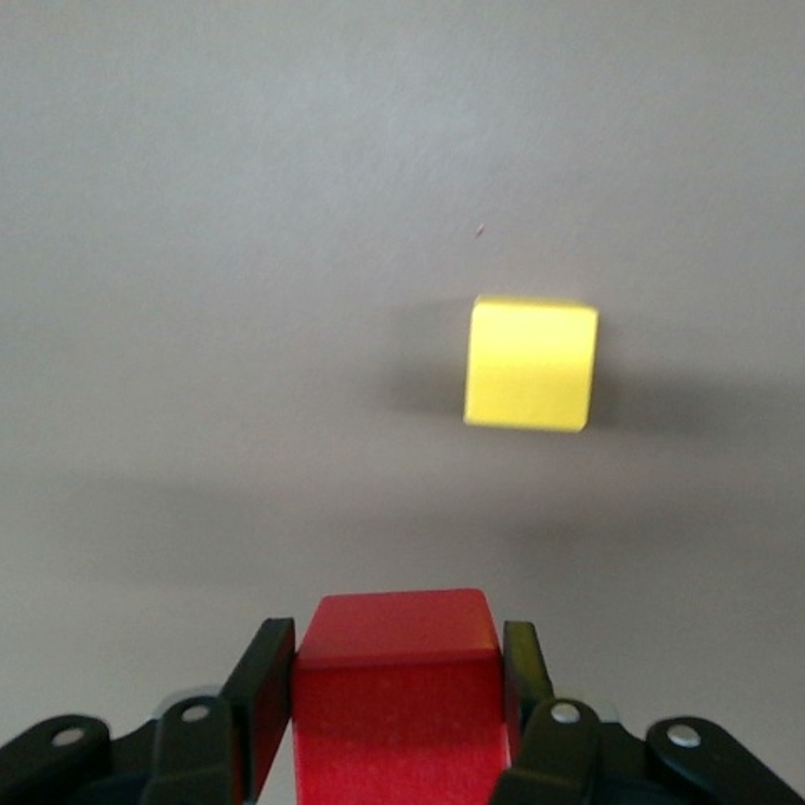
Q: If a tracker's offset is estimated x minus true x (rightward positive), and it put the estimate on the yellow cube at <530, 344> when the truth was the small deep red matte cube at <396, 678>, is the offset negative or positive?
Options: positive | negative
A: positive
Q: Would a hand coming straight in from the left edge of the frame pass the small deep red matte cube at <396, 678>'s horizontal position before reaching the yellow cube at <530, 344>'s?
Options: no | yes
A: yes
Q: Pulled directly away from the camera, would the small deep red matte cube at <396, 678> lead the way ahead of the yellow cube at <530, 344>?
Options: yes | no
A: no
